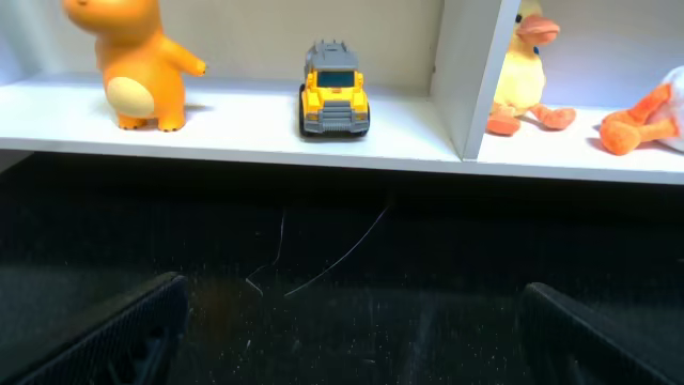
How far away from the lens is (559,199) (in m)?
0.400

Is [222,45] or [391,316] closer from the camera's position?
[391,316]

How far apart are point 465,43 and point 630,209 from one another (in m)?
0.278

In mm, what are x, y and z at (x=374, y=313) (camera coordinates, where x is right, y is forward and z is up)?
(31, 266, -93)

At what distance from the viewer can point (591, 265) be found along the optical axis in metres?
0.312

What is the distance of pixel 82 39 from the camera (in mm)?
447

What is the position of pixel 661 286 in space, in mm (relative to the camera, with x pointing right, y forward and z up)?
(279, 294, -79)

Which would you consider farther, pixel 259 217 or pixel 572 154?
pixel 259 217

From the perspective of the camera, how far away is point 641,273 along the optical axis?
305 mm

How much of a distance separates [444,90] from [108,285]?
0.361 m

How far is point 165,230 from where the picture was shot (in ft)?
1.126

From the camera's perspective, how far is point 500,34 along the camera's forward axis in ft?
0.786

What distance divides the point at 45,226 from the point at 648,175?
549 mm

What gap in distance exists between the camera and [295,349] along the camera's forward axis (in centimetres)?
24.1

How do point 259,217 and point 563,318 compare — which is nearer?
point 563,318

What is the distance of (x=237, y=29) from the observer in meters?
0.421

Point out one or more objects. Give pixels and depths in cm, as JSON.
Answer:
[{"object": "yellow duck", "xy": [523, 70], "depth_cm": 32.8}, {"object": "truck", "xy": [333, 88], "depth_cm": 29.6}]

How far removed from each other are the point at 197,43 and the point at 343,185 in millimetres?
258
